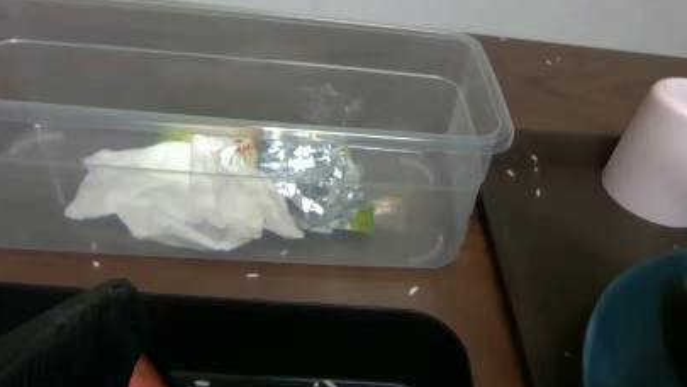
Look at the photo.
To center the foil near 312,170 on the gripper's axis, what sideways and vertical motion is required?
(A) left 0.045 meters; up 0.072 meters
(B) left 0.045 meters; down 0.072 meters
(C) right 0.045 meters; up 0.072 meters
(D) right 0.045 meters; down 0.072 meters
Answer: (B) left 0.045 meters; down 0.072 meters
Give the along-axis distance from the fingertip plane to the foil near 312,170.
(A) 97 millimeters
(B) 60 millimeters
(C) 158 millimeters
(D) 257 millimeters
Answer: (C) 158 millimeters
